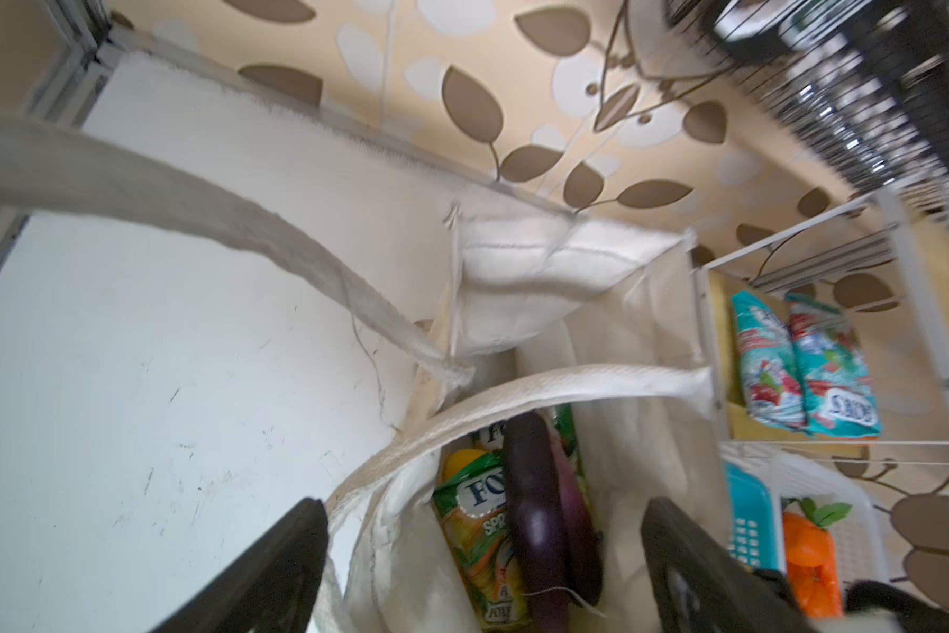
Operator: Are my finger tips less than 30 centimetres off from the purple eggplant at column 536, row 523?
Robot: yes
